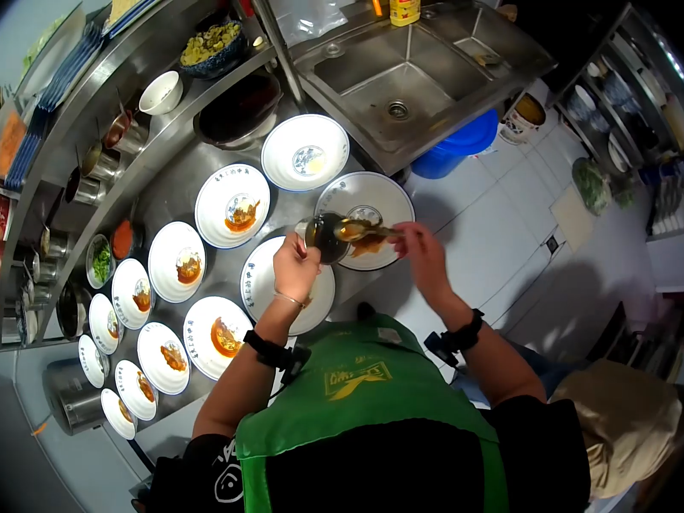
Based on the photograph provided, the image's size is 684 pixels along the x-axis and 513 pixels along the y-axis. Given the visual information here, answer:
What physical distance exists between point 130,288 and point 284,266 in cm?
78.3

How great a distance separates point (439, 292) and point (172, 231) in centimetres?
78.7

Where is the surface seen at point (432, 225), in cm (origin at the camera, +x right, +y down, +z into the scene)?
(52.6, -18.0, 146.3)

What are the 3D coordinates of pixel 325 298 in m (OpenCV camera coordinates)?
(-0.040, 0.101, 0.634)

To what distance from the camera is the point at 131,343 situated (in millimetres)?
761

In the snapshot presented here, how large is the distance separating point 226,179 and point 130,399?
0.93 meters

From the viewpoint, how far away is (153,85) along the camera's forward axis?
380mm

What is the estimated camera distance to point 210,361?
67.4cm

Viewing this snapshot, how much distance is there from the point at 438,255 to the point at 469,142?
90.4cm

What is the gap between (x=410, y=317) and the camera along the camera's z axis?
1371 mm

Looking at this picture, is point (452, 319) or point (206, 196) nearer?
point (452, 319)

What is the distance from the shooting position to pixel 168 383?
67.2 cm

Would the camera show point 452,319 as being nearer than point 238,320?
Yes

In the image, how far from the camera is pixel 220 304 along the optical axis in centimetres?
78.7

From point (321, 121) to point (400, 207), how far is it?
35.4 centimetres

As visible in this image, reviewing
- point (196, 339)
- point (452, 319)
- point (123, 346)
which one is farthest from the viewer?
point (123, 346)

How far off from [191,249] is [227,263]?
134mm

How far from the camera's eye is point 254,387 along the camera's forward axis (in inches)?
13.67

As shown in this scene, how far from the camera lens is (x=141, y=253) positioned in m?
0.73

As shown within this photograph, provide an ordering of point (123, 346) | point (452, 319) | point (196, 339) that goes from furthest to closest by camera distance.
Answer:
point (123, 346) > point (196, 339) > point (452, 319)

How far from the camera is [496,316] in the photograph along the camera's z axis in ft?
4.26

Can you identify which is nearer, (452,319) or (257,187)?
(452,319)

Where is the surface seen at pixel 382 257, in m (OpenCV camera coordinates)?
(0.102, 0.001, 0.660)
